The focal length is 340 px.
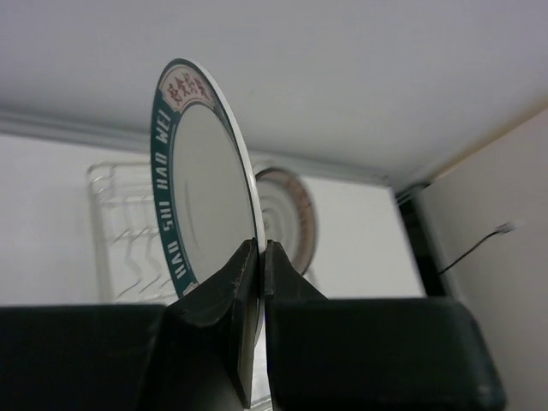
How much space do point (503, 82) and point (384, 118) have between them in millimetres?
256

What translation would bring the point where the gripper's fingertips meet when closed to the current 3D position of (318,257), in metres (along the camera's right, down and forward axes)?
(0.093, 0.090, 0.557)

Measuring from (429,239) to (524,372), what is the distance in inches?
15.34

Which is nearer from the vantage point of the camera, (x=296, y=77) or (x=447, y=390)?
(x=447, y=390)

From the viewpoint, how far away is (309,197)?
50.0cm

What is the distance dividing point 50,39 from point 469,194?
1002mm

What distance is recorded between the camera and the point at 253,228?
0.15m

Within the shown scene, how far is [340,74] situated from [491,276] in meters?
0.66

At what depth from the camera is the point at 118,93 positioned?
0.59 m

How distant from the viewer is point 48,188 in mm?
536

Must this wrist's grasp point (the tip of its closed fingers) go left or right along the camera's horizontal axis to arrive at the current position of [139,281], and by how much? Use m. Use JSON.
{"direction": "left", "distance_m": 0.212}

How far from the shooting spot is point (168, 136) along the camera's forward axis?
0.727 ft

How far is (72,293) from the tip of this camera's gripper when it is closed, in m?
0.46

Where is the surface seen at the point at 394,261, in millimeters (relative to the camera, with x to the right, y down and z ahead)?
(280, 133, 800)

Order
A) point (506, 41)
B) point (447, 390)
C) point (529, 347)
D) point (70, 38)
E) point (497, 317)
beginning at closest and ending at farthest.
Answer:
point (447, 390), point (70, 38), point (506, 41), point (529, 347), point (497, 317)

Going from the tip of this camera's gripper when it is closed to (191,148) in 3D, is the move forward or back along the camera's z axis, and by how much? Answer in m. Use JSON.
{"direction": "forward", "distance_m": 0.056}

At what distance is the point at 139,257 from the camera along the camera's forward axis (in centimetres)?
54.9

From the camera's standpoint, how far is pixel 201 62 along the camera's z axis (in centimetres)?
56.4

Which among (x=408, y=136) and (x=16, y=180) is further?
(x=408, y=136)

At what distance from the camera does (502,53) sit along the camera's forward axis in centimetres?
64.1

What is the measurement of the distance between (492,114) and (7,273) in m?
1.02

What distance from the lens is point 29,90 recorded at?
1.828 feet

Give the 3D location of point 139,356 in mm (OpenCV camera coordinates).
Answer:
(-13, 14, 32)

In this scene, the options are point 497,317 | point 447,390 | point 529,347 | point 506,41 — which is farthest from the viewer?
point 497,317

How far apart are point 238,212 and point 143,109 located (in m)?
0.55

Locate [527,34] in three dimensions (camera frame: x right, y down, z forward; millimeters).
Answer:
(460, -314, 611)
